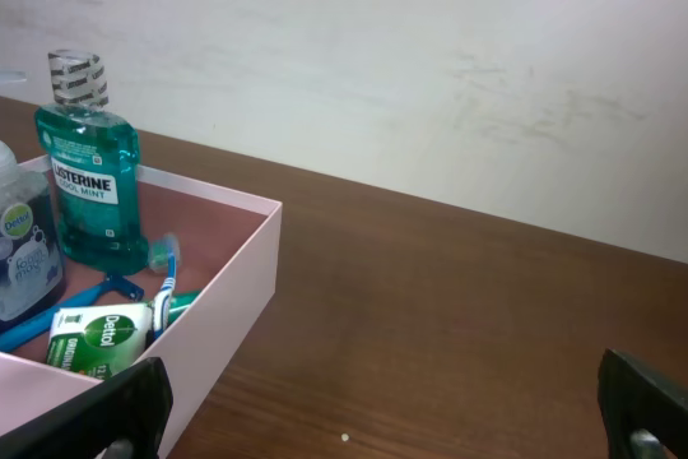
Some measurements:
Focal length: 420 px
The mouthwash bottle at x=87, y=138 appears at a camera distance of 29.1 cm.
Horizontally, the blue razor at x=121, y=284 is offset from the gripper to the left.
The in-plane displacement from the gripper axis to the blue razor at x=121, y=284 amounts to 20.5 cm to the left and 11.2 cm down.
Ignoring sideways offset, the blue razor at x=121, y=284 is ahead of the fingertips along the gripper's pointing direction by 21.6 cm.
